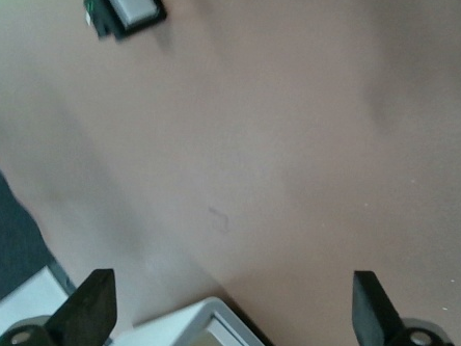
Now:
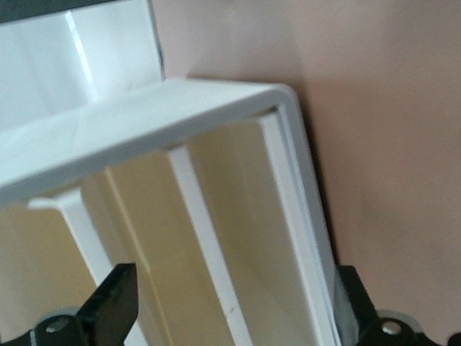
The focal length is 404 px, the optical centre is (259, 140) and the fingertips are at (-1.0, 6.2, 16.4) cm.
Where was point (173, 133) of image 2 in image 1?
out of view
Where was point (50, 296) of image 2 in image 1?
out of view
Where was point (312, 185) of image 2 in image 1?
out of view
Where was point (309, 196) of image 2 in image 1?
out of view
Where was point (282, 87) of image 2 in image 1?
[211, 299]
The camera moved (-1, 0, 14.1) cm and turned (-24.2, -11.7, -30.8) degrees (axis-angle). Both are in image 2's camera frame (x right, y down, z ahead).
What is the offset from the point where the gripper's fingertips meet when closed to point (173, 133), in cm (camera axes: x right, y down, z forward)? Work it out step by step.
Same point in image 1: out of view, so can't triangulate
Depth ≈ 24.3 cm
Right of the camera = (x - centre x) * depth / focal length = (173 - 259) * 24.3 / 404 = -5.2 cm
Down from the camera = (y - centre y) * depth / focal length = (133 - 140) * 24.3 / 404 = -0.4 cm
From the fingertips = (right, down, depth) - fingertips = (-5.2, -0.4, 24.3) - (-1.0, 6.2, 16.4) = (-4.2, -6.6, 7.9) cm
Between the fingers? no
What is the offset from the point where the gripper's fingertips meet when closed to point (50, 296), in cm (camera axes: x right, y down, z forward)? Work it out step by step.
Same point in image 1: out of view, so can't triangulate
Depth ≈ 28.4 cm
Right of the camera ≈ -14.9 cm
Down from the camera ≈ 11.1 cm
From the fingertips = (right, down, depth) - fingertips = (-14.9, 11.1, 28.4) - (-1.0, 6.2, 16.4) = (-13.9, 4.9, 12.0) cm
Between the fingers? no
